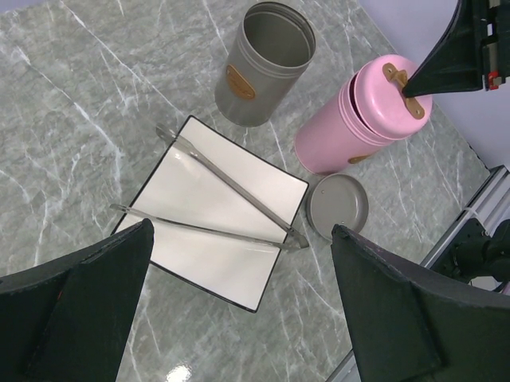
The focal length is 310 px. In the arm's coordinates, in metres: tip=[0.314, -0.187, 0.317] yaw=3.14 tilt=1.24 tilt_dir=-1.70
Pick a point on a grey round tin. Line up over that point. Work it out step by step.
Grey round tin: at (273, 49)
Spot straight below the gripper: (178, 274)
Gap right in the picture ≈ 0.102 m
Gap up in the picture ≈ 0.325 m
Picture right, in the arm's axes = (cos(yaw), sin(yaw)) = (cos(3.14), sin(3.14)) = (-1.000, 0.002)
Picture up, in the arm's axes = (-sin(yaw), cos(yaw)) = (-0.002, -1.000)
Move = gap right * picture right + gap up * picture up = 0.102 * (-1.000, 0.002) + 0.325 * (-0.002, -1.000) = (-0.103, -0.325) m
Goal = tip + move = (0.314, -0.187) + (-0.103, -0.325) = (0.211, -0.512) m
Distance to move = sqrt((-0.103)^2 + (-0.325)^2) = 0.341 m
Lined up before the move (within 0.02 m)? 0.341 >= 0.02, so no
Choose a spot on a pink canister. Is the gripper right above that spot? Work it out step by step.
Pink canister: at (369, 115)
Spot straight below the gripper: (178, 274)
Gap right in the picture ≈ 0.201 m
Gap up in the picture ≈ 0.187 m
Picture right, in the arm's axes = (cos(yaw), sin(yaw)) = (cos(3.14), sin(3.14)) = (-1.000, 0.002)
Picture up, in the arm's axes = (-sin(yaw), cos(yaw)) = (-0.002, -1.000)
Move = gap right * picture right + gap up * picture up = 0.201 * (-1.000, 0.002) + 0.187 * (-0.002, -1.000) = (-0.201, -0.187) m
Goal = tip + move = (0.314, -0.187) + (-0.201, -0.187) = (0.113, -0.374) m
Distance to move = sqrt((-0.201)^2 + (-0.187)^2) = 0.275 m
Lined up (within 0.02 m)? 0.275 >= 0.02, so no
